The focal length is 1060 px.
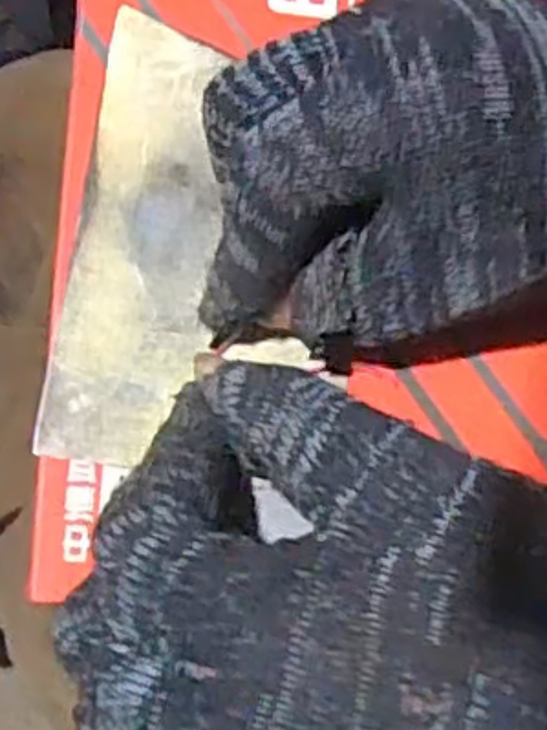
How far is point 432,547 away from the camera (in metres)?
0.21

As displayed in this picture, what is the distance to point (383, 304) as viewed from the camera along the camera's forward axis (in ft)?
0.79

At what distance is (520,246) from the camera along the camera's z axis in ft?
0.76

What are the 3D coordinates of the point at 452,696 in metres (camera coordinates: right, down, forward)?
(0.031, 0.057, 0.199)

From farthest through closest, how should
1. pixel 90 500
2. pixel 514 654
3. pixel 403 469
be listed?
pixel 90 500, pixel 403 469, pixel 514 654

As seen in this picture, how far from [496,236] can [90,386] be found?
0.10 metres

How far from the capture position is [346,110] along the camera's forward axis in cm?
21.5

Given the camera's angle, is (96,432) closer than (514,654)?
No

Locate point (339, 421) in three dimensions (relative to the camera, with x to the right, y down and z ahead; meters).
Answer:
(0.014, 0.011, 0.231)

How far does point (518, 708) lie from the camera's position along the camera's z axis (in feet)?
0.66

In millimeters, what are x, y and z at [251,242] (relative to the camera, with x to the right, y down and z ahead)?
(-5, -28, 234)

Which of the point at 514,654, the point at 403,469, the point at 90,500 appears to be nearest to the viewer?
the point at 514,654

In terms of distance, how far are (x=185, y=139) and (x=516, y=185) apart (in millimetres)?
92

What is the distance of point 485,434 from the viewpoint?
0.28m

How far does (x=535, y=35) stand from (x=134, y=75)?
108mm

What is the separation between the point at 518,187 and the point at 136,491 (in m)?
0.10

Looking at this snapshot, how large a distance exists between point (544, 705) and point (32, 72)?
1.160ft

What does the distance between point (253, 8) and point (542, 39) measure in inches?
3.84

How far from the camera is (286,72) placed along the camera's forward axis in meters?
0.23

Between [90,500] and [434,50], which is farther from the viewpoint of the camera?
[90,500]

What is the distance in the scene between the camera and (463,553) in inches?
8.23

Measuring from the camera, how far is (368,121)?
0.704 ft
